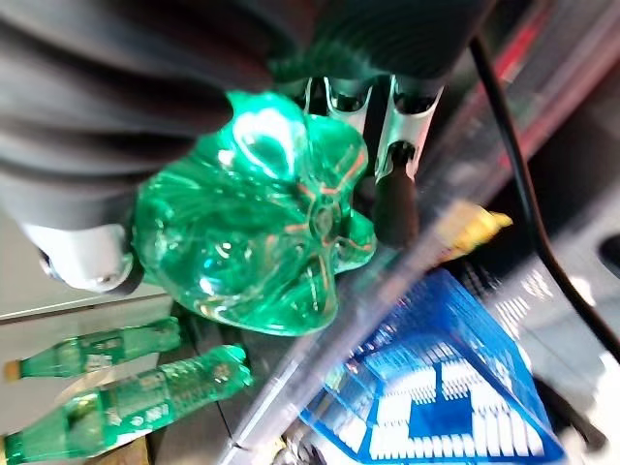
**The surface at [277, 154] closer than the surface at [565, 47]?**
Yes

**Who's closer to the camera, the surface at [276, 118] or the surface at [242, 80]?**
surface at [242, 80]

**From this vantage point, how far off is the surface at [585, 59], in mm? Just the number.**
179

**Which is the far one, the surface at [108, 17] or the surface at [457, 138]?**
surface at [457, 138]

**What is the direct line distance between the surface at [585, 59] and the surface at [277, 154], in mm? Just the number.**
214

**How much is the distance from the surface at [276, 118] to the surface at [457, 138], in mm? Just the number.**
186

